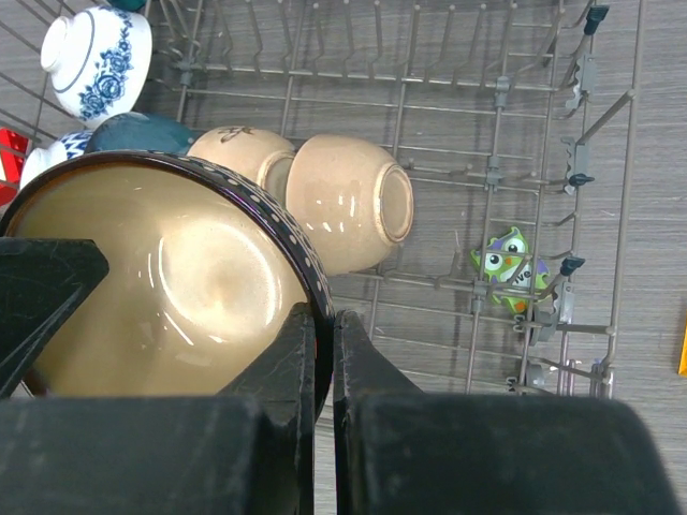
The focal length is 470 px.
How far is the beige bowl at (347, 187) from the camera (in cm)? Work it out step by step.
Real size ≈ 10.4 cm
Edge pixels: (314, 137), (386, 256)
Size in the image = √((386 − 314)² + (256 − 137)²) = 139 px
Depth = focal length × real size / size in the image = 470 × 10.4 / 139 = 35.2 cm
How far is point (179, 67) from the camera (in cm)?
45.5
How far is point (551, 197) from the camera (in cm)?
43.6
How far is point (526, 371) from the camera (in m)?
0.417
